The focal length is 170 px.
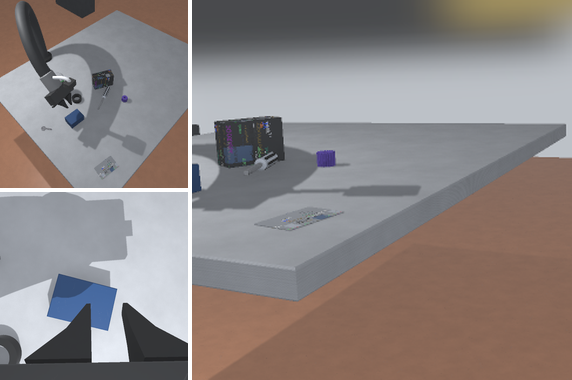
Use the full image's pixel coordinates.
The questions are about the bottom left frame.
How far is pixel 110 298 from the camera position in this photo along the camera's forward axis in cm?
19.8

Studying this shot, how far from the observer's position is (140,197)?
0.860 feet

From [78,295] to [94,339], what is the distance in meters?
0.072

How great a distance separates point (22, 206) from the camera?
236mm

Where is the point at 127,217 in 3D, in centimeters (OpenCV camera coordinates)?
(5.0, -10.4, 25.5)

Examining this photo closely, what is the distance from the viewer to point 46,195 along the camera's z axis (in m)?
0.243

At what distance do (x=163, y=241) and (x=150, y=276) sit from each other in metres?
0.060

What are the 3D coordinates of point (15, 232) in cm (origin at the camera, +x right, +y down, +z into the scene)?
(-11.0, -7.4, 23.0)

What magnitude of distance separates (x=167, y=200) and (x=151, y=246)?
0.084 m

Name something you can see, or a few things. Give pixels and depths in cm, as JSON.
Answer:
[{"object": "block", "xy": [77, 297], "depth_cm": 19.3}]

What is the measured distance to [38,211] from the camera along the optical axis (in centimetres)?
23.8

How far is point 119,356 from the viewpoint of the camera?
227 millimetres

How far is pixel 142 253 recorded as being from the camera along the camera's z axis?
0.823ft

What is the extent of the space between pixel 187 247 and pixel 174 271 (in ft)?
0.149

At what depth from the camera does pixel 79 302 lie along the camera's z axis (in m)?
0.192
